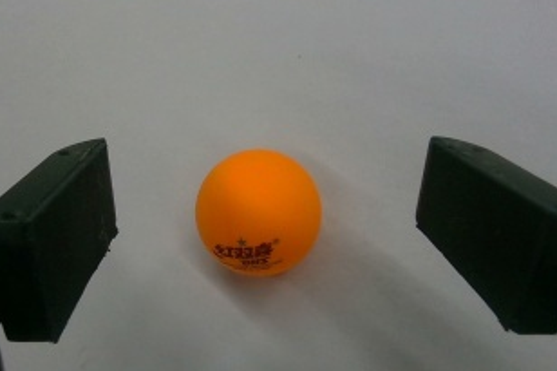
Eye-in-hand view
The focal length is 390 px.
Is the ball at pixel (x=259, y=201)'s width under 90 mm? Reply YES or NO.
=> YES
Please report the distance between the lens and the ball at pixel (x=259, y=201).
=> ~11.1 cm
